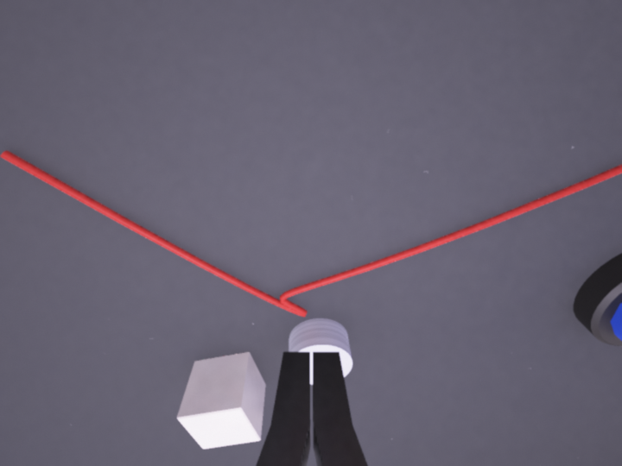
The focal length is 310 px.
How far is the cube at pixel column 224, row 401 from where the picture was taken? Answer in a sentence.

Measured from the camera, the cube at pixel column 224, row 401 is 8.7 inches away.

Need depth of the cylinder at pixel column 321, row 340 from the camera. Answer in a sentence.

The depth of the cylinder at pixel column 321, row 340 is 8.6 inches.

Depth estimate for the spot at column 95, row 165, please. Answer in a sentence.

The distance from the camera to the spot at column 95, row 165 is 6.6 inches.

When you look at this picture and think about how far things are from the camera, which would you say is nearer, the spot at column 587, row 60 or the spot at column 159, row 415? Answer in a sentence.

Looking at the spot at column 587, row 60 and the spot at column 159, row 415, what sits nearer the lens is the spot at column 587, row 60.

The spot at column 471, row 362 or the spot at column 390, row 97, which one's closer? Answer in a sentence.

Of the spot at column 471, row 362 and the spot at column 390, row 97, the one nearer the lens is the spot at column 390, row 97.

Given the spot at column 59, row 417 and the spot at column 201, row 280, return the one farther from the camera. Answer in a sentence.

Seen from the camera, of the spot at column 59, row 417 and the spot at column 201, row 280 the further one is the spot at column 59, row 417.

How far off is the cylinder at pixel column 321, row 340 from the cube at pixel column 224, row 401? Answer in a sentence.

The vector from the cube at pixel column 224, row 401 to the cylinder at pixel column 321, row 340 has a length of 3.2 inches.

Give the 3D distance separating the spot at column 390, row 97 and the spot at column 95, row 165. Answer in a sentence.

The spot at column 95, row 165 lies at a distance from the spot at column 390, row 97 of about 6.3 inches.

